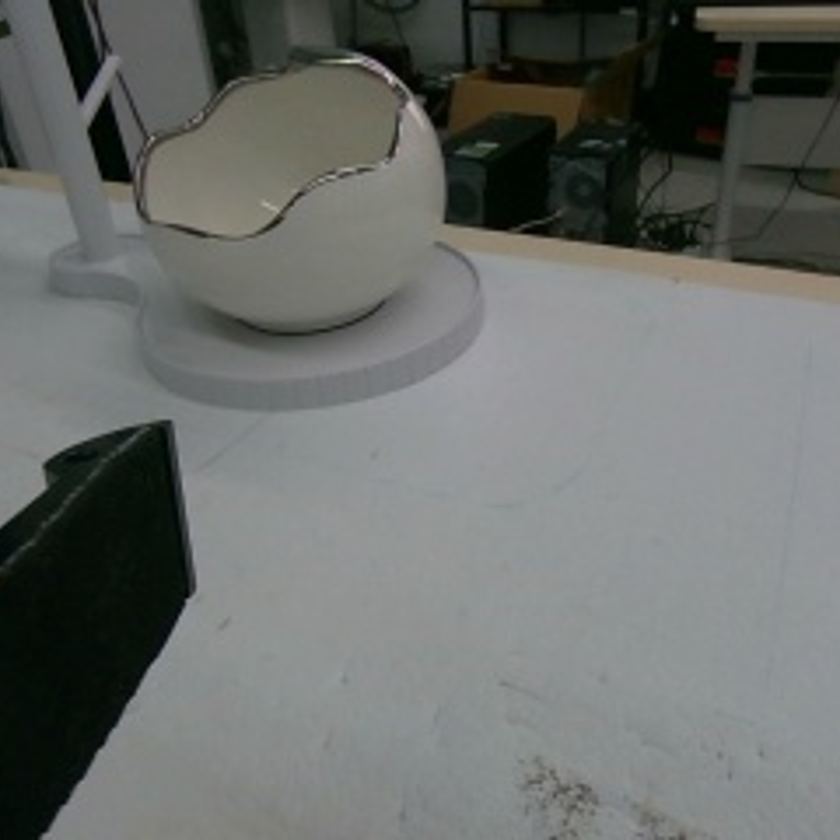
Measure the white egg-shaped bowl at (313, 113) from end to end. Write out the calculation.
True size ≈ 12.5 cm
Edge pixels: (175, 281), (426, 114)
Size in pixels = √((426 − 175)² + (281 − 114)²) = 301 px
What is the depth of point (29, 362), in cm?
35.8
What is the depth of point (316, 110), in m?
0.361
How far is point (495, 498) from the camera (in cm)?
26.4
